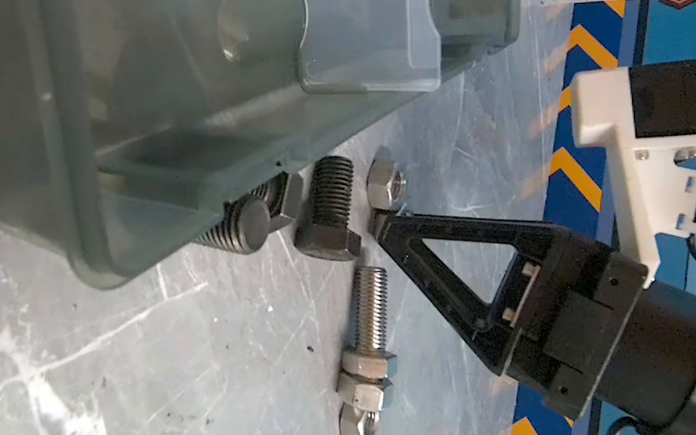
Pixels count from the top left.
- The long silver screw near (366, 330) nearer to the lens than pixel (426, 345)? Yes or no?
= Yes.
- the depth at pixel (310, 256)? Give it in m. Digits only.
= 0.259
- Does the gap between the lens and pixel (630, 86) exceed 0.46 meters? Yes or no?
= No.
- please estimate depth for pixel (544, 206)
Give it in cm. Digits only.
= 76.3
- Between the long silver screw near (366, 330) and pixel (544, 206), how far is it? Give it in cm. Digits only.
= 51.2
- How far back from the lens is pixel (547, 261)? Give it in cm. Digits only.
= 27.8
